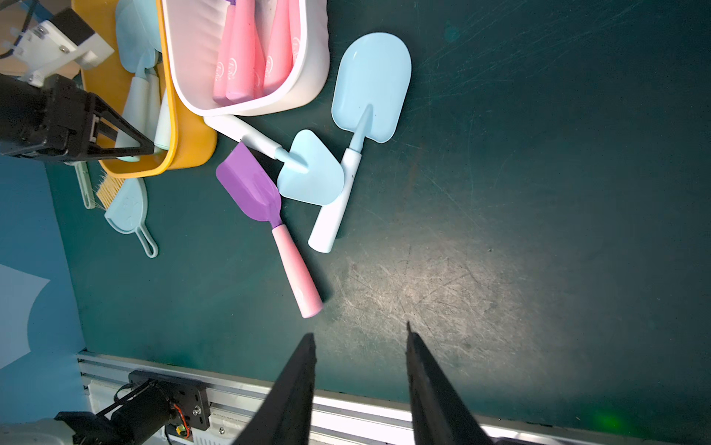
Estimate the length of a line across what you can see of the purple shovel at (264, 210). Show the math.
Actual span ≈ 19.8 cm
Opposite edges: (229, 154), (322, 305)
Apparent span = √((322 - 229)² + (305 - 154)²) = 177 px
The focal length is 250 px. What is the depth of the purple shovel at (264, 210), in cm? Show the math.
Distance from the camera = focal length × actual span / apparent span = 250 × 19.8 / 177 = 28.0 cm
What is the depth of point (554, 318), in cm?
21.0
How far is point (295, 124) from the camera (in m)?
0.286
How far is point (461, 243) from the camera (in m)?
0.231
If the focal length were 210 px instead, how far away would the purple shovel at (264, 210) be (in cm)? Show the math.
Distance from the camera = focal length × actual span / apparent span = 210 × 19.8 / 177 = 23.5 cm
